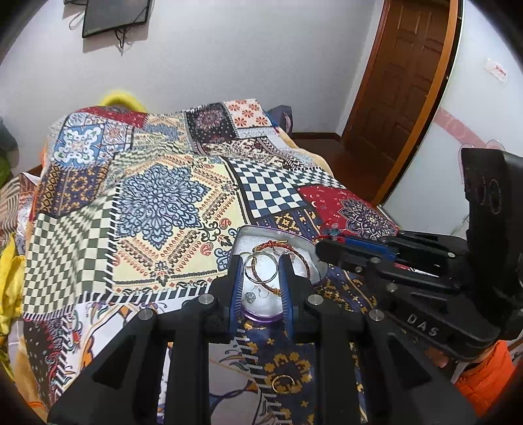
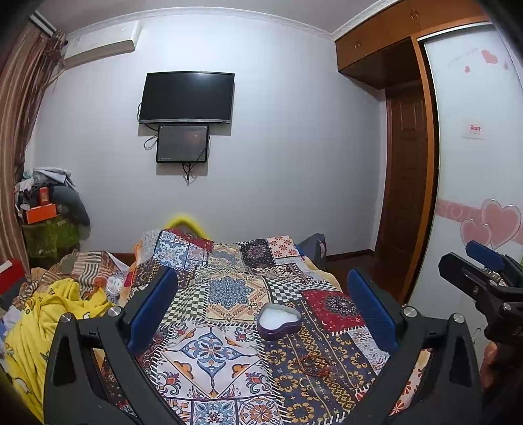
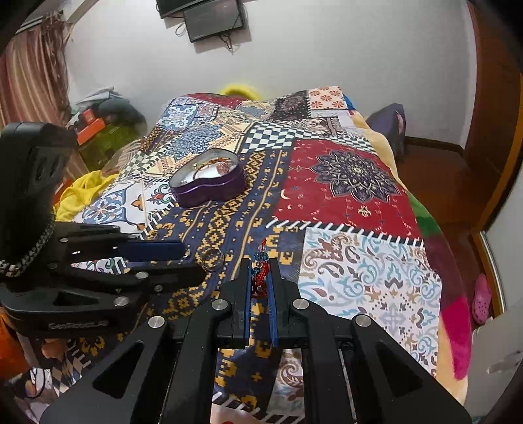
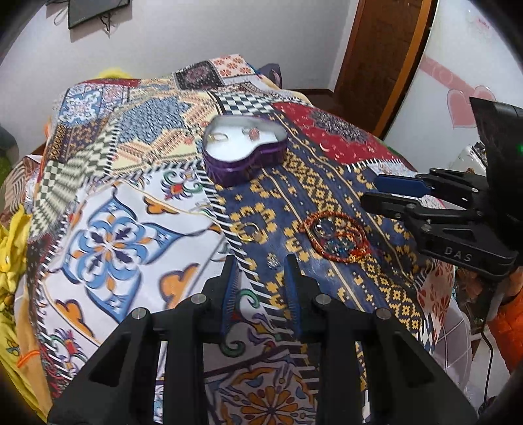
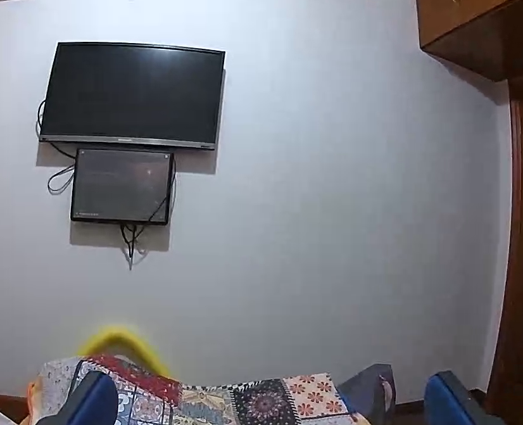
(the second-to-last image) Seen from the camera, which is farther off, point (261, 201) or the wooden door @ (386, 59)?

wooden door @ (386, 59)

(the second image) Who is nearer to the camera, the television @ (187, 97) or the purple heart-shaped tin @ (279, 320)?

purple heart-shaped tin

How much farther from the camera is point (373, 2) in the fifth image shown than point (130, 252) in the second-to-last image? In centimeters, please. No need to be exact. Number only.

176

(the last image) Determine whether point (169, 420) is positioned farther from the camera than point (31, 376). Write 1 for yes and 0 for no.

0

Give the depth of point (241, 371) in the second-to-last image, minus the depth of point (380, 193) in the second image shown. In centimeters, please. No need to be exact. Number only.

-197

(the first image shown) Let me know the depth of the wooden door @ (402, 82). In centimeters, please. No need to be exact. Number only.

116

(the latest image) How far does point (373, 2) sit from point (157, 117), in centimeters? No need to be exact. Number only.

134

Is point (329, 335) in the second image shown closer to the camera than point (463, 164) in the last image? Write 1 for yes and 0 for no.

1

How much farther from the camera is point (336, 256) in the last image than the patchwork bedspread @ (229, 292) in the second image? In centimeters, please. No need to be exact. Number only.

124

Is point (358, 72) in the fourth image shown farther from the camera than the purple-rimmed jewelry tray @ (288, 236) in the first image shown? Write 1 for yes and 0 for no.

1

